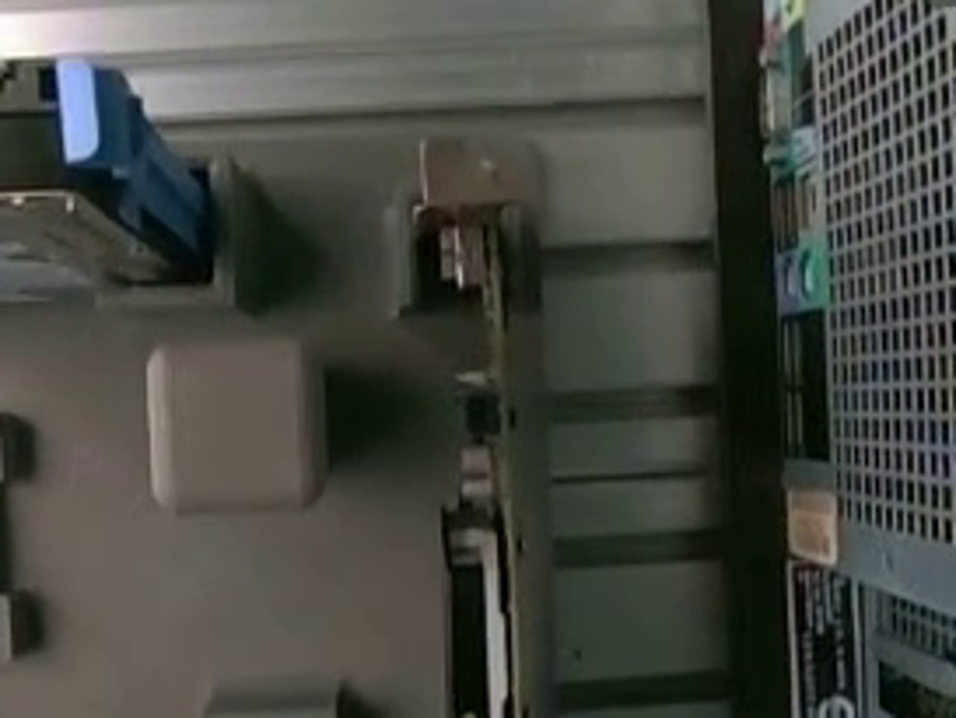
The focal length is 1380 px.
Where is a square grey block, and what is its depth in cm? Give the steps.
Position in the image: (236, 404)
Opposite edges: (148, 428), (323, 420)
Apparent span = √((323 - 148)² + (428 - 420)²) = 175 px
Physical span ≈ 2.9 cm
Distance = focal length × physical span / apparent span = 1380 × 2.9 / 175 = 22.9 cm
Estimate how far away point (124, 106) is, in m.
0.22
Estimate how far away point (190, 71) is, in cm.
37.4
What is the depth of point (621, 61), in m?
0.38
